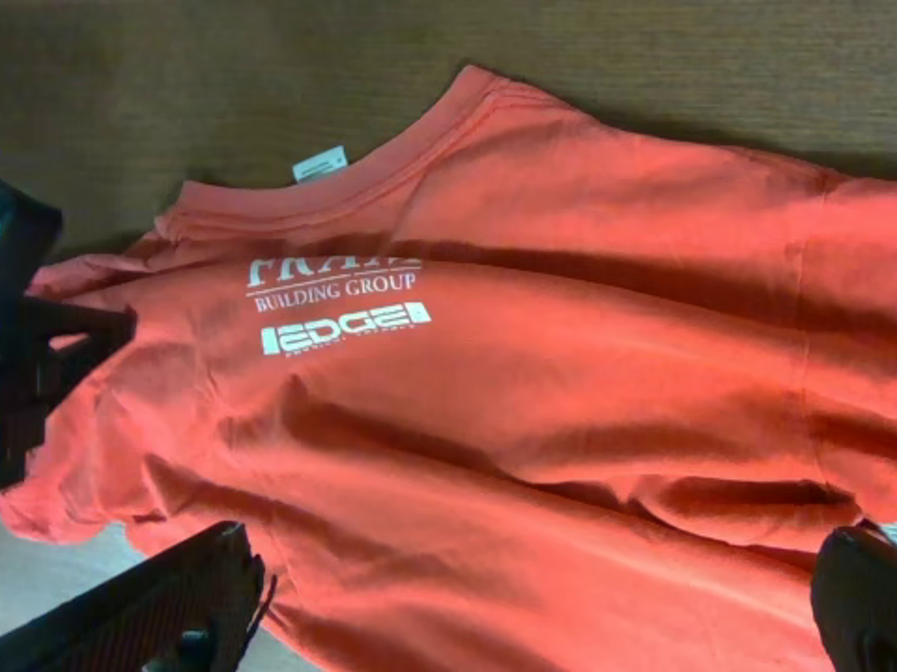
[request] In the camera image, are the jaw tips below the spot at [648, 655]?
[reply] No.
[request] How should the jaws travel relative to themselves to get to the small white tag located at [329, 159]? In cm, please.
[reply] 11.1 cm left, then 2.2 cm up, then 25.8 cm forward.
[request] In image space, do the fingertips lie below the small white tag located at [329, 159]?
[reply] Yes.
